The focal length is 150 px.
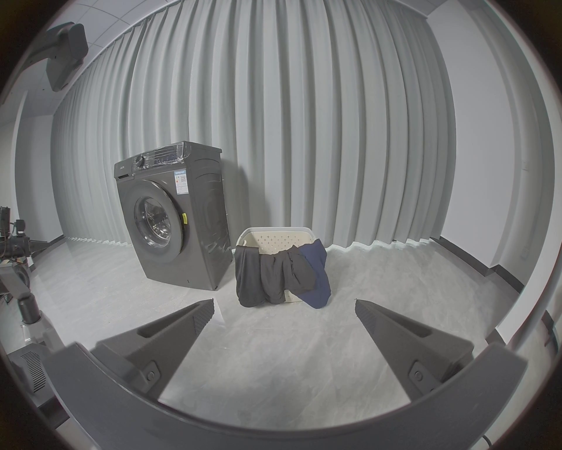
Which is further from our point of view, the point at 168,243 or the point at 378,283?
the point at 378,283

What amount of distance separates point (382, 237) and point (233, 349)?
4.809 feet

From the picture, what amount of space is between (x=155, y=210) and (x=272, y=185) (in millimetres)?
836

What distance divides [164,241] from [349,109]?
1.564 metres

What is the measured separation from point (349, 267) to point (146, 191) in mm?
1372

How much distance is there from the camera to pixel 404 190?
111.2 centimetres

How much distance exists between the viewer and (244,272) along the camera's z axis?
2.110 feet

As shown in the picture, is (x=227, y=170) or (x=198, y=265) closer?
(x=198, y=265)

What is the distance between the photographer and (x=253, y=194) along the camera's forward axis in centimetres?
115.0

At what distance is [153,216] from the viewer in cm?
78.8

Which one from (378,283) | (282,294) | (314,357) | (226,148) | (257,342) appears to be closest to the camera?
(314,357)

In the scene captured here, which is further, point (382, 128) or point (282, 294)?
point (382, 128)

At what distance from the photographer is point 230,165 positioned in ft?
3.601

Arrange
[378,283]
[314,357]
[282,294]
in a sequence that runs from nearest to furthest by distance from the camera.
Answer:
1. [314,357]
2. [282,294]
3. [378,283]

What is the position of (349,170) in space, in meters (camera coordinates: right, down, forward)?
(0.532, -0.418, 1.088)

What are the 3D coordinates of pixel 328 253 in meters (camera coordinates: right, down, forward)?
(0.402, 0.244, 1.256)

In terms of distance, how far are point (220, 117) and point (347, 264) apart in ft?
4.776

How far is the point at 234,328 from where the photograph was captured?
0.625 meters

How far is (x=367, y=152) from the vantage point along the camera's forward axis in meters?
1.070

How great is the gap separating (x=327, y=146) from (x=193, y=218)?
998mm

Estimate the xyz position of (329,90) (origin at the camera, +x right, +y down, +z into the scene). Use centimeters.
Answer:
(35.1, -97.8, 86.4)

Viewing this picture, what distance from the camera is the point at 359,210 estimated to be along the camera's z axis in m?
1.238

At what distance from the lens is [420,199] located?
45.22 inches
